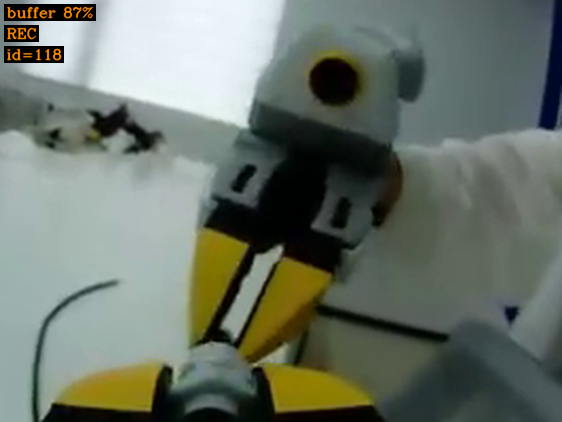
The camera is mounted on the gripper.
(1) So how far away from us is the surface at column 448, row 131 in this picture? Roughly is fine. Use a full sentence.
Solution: The surface at column 448, row 131 is at a depth of 234 centimetres.
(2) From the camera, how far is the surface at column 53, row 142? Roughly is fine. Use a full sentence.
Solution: The surface at column 53, row 142 lies at roughly 146 centimetres from the camera.
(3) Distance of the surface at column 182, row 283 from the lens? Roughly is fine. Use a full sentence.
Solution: As far as I can tell, the surface at column 182, row 283 is 74 centimetres from the camera.
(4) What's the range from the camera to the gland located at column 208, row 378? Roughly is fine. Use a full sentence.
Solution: As far as I can tell, the gland located at column 208, row 378 is 10 centimetres from the camera.
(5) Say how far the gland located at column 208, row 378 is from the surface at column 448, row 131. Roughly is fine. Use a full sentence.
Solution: The 3D distance between the gland located at column 208, row 378 and the surface at column 448, row 131 comes to 248 centimetres.
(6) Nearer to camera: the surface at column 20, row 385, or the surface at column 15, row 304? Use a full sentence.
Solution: Of the surface at column 20, row 385 and the surface at column 15, row 304, the shallower in depth is the surface at column 20, row 385.
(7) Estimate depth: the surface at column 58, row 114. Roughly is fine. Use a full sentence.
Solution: Looking through the camera, the surface at column 58, row 114 is about 149 centimetres away.
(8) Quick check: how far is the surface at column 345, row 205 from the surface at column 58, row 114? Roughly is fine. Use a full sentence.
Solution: Measured point to point, the surface at column 345, row 205 and the surface at column 58, row 114 are 158 centimetres apart.
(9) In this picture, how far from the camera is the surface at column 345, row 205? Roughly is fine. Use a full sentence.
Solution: From the viewpoint of this photo, the surface at column 345, row 205 is 21 centimetres away.
